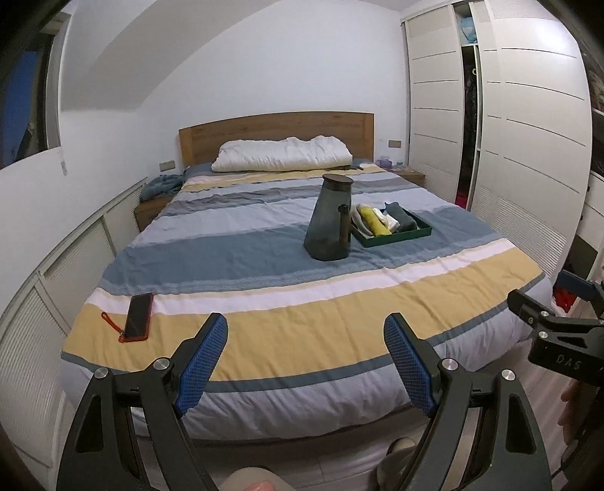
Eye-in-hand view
- Let's figure out how wide the tall dark grey jug seen at (x=328, y=234) is. Measure in cm.
- about 10.7 cm
- Depth check: which is nearer the camera, the green tray seen at (x=422, y=230) or the tall dark grey jug seen at (x=328, y=234)?
- the tall dark grey jug
- How long is the tall dark grey jug seen at (x=328, y=234) in cm?
- about 23.6 cm
- please estimate depth for the white pillow seen at (x=324, y=152)
Measure in cm.
- about 132.6 cm
